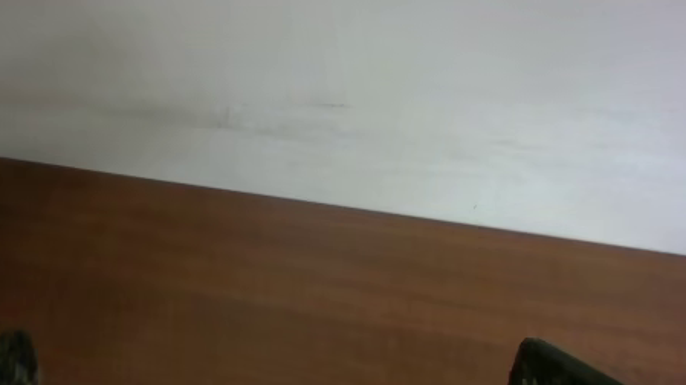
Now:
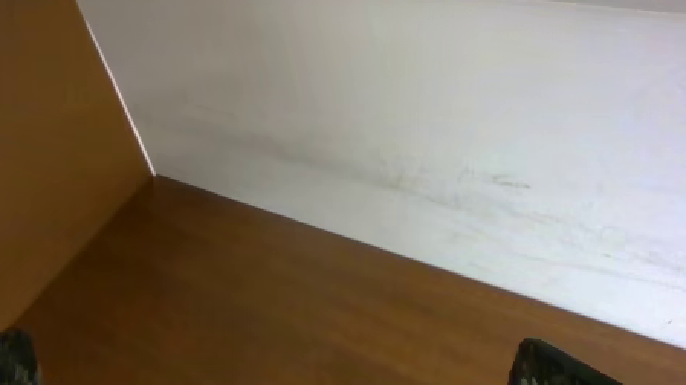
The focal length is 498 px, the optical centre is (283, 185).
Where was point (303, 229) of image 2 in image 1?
[143, 185]
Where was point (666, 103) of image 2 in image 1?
[435, 9]
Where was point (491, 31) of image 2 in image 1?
out of view
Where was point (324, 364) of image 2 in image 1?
[182, 311]
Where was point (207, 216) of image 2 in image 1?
[36, 189]
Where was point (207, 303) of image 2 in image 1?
[50, 279]
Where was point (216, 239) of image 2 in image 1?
[50, 211]
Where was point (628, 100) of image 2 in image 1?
[405, 10]
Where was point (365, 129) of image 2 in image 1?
[179, 70]
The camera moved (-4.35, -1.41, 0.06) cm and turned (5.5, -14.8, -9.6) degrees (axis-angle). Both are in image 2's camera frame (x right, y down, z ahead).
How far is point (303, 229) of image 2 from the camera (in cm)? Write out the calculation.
Match in image 1: (143, 185)
Lens distortion: small
Corrected for the turn = (143, 185) rotated by (-5.5, 14.8, 9.6) degrees = (272, 220)
Parallax in x = 272 - 303 = -31 px
Pixels from centre = 272 - 283 = -11 px
Depth = (focal length · move right - pixels from centre · move ahead) / parallax = (498 · (-4.35) - (-11) · 0.06) / (-31) = (-2166.3 - (-0.66)) / (-31) = -2165.64 / (-31) = 69.9 cm
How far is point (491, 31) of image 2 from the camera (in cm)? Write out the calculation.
Match in image 1: out of view, so can't triangulate
Estimated depth ≈ 39.6 cm
